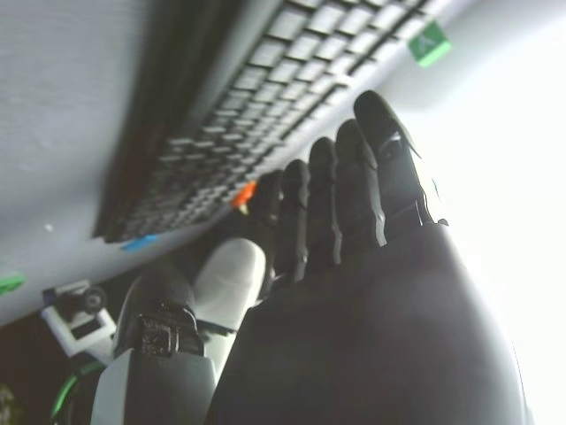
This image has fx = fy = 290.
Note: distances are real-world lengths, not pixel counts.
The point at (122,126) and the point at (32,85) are 64 millimeters apart.
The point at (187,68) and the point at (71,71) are 51 millimeters apart.
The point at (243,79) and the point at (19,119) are 114 millimeters apart.
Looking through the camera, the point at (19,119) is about 139 millimeters away.
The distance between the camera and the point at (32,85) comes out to 126 millimeters.
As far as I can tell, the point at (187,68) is 149 millimeters from the camera.
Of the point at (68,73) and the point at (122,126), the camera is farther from the point at (122,126).
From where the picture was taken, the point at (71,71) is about 130 millimeters away.
